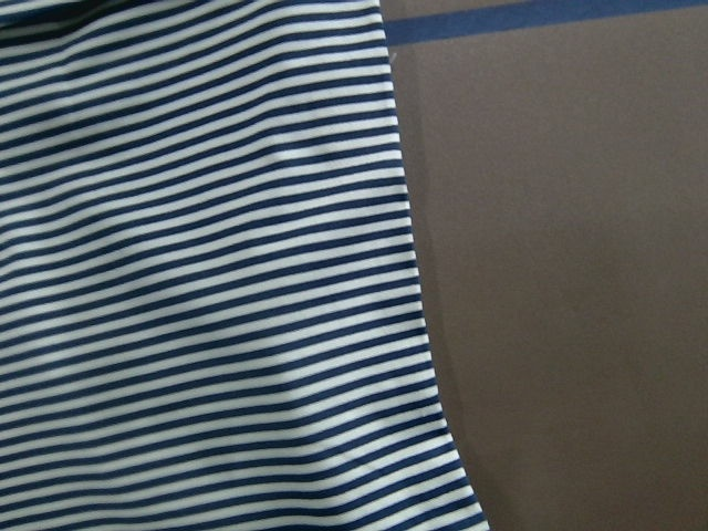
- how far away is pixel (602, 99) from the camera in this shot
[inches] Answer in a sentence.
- Looking through the camera, pixel (602, 99) is about 7.5 inches away.
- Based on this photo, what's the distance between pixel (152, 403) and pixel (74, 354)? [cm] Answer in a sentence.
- Pixel (74, 354) lies at a distance from pixel (152, 403) of about 3.5 centimeters.
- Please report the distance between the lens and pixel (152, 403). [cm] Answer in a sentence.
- The depth of pixel (152, 403) is 19.3 centimeters.
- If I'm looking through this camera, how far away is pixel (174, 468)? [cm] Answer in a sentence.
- Looking through the camera, pixel (174, 468) is about 19.2 centimeters away.
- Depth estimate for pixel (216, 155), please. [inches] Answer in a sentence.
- Relative to the camera, pixel (216, 155) sits at a depth of 7.7 inches.
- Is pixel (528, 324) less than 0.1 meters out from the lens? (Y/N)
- N
